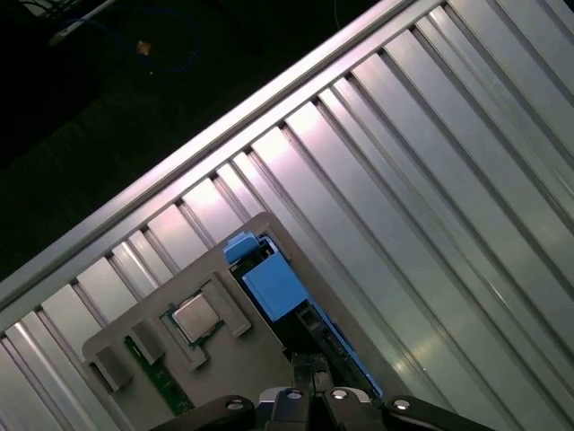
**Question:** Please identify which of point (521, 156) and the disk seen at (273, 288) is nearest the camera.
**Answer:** The disk seen at (273, 288)

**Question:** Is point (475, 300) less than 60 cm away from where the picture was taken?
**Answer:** Yes

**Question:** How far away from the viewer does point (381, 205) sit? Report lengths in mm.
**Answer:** 327 mm

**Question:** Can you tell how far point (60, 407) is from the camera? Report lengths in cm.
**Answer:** 30.9 cm

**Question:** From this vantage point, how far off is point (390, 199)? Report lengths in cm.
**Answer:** 32.8 cm

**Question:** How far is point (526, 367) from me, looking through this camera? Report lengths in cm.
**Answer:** 32.2 cm

